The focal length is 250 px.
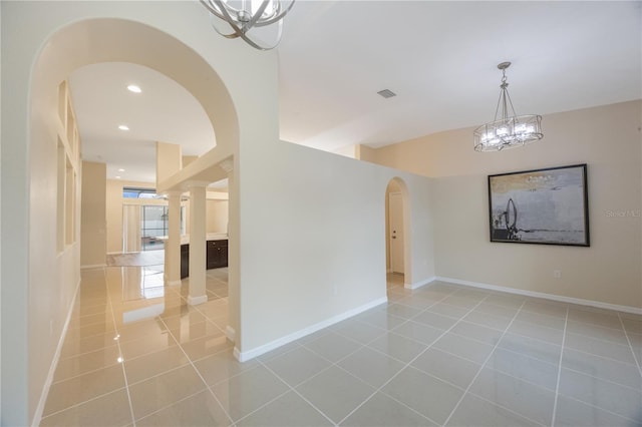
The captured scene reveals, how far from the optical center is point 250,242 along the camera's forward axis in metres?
2.59

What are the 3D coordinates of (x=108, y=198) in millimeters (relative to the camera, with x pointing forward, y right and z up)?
(10688, -9151, 627)

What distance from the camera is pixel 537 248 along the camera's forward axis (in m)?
4.51

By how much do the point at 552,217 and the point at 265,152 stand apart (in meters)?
4.96

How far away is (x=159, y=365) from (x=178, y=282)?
339cm

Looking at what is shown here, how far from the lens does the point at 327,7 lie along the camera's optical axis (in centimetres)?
229

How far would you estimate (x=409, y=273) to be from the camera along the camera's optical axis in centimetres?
506

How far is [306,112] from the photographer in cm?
445

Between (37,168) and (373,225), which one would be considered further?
(373,225)

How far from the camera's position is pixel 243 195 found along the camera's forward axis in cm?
252

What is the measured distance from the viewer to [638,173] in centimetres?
368

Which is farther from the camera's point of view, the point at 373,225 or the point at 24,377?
the point at 373,225

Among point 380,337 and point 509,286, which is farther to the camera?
point 509,286

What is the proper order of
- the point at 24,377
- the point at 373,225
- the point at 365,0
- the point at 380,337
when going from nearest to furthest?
the point at 24,377
the point at 365,0
the point at 380,337
the point at 373,225

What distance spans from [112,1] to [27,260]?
75.8 inches

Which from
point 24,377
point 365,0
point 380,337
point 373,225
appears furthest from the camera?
point 373,225

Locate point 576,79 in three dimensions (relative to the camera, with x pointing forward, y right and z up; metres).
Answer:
(3.32, 3.42, 1.79)

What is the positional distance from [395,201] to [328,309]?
13.2 feet

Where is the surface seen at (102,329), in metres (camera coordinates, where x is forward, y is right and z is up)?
(3.26, -2.87, -1.53)

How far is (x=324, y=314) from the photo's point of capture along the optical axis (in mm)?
3326

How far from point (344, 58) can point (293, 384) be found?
138 inches

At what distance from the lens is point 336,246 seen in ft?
11.5

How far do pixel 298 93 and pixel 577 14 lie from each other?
123 inches
